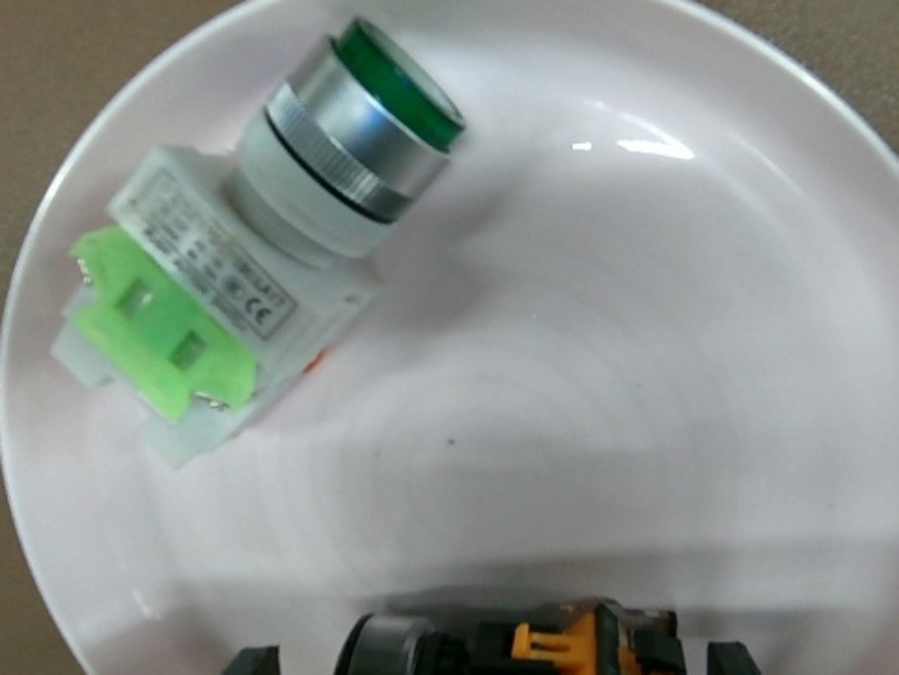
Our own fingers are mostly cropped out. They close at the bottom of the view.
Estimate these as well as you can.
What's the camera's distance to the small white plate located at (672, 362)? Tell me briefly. 136 millimetres or so.
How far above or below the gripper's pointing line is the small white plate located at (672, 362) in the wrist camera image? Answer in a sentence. The small white plate located at (672, 362) is 69 millimetres up.
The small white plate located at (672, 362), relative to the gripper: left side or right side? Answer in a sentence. Pretty sure it's right.
